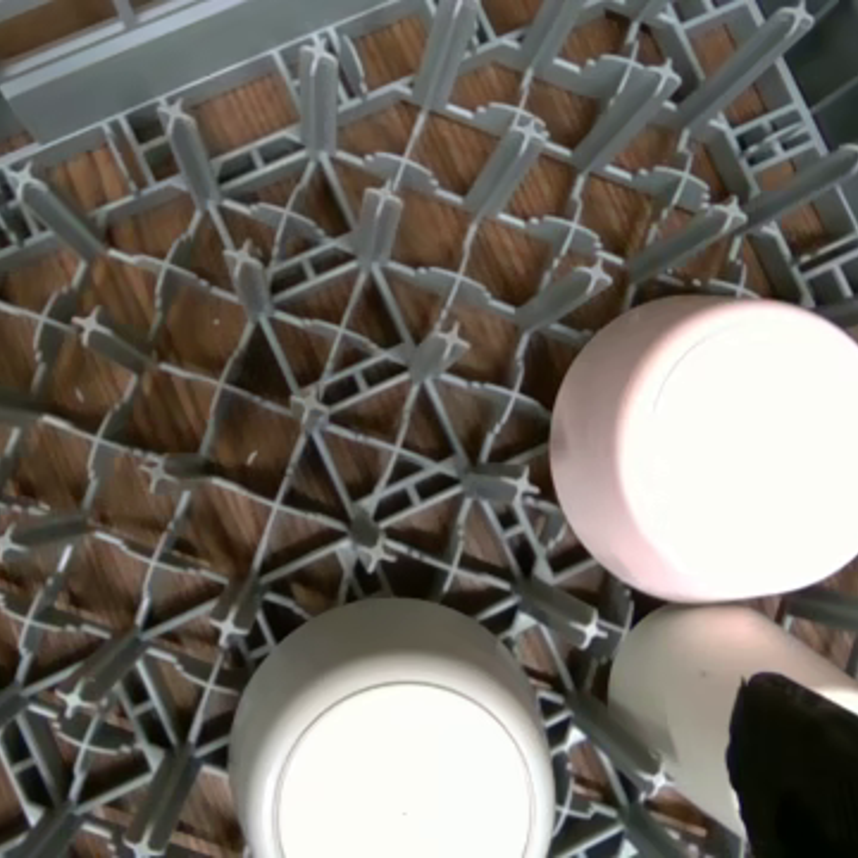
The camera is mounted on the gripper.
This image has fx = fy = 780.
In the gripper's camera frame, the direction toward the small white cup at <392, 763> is down.
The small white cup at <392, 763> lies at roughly 23.9 centimetres from the camera.
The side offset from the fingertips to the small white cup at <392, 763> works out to 0.9 centimetres to the right.
